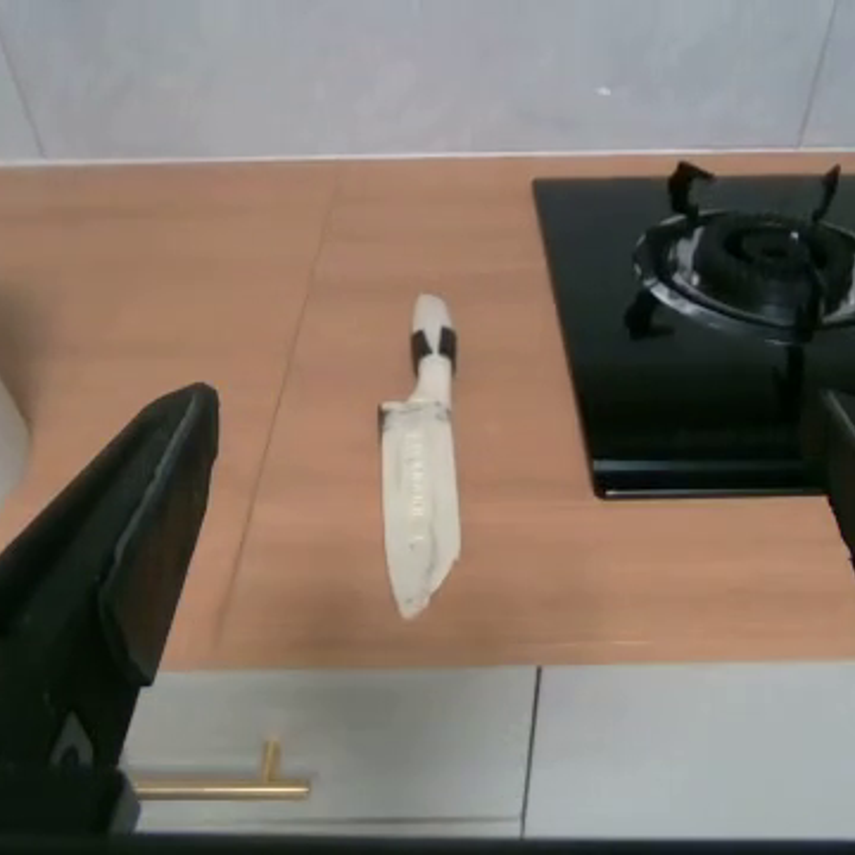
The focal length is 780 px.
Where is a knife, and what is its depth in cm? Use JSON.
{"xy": [421, 509], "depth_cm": 39.7}
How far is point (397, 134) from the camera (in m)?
0.800
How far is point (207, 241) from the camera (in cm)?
60.6
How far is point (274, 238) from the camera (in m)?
0.610
